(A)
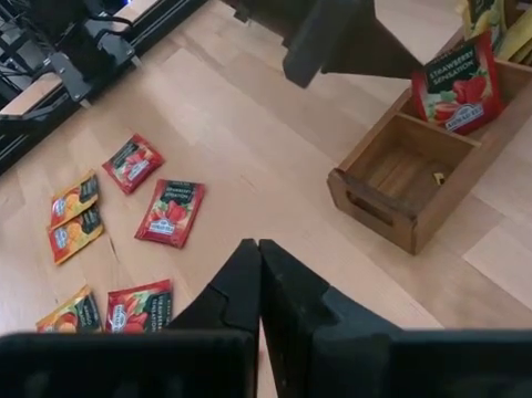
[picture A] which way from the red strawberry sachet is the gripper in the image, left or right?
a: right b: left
b
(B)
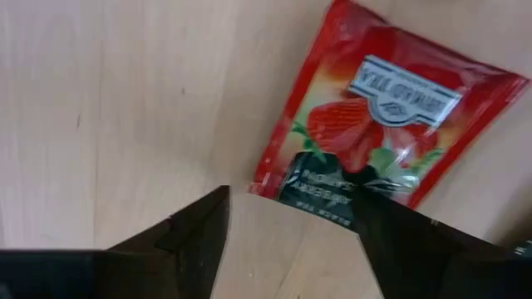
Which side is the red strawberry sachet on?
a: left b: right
b
